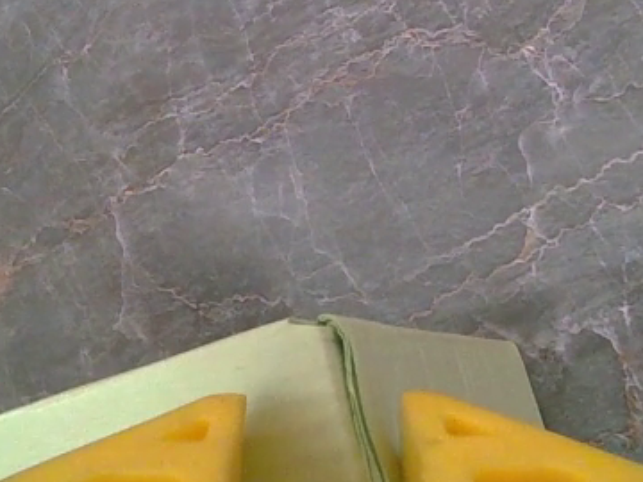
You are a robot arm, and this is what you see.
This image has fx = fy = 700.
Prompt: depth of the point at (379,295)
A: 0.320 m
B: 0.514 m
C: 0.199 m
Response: C

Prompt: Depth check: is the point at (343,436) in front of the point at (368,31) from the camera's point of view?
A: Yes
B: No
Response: A

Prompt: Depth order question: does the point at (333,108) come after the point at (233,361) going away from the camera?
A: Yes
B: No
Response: A

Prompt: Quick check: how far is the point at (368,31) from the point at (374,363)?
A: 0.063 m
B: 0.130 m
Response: B

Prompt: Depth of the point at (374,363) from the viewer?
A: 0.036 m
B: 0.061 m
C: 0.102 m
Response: C

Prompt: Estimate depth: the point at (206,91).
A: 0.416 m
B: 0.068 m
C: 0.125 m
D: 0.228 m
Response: D

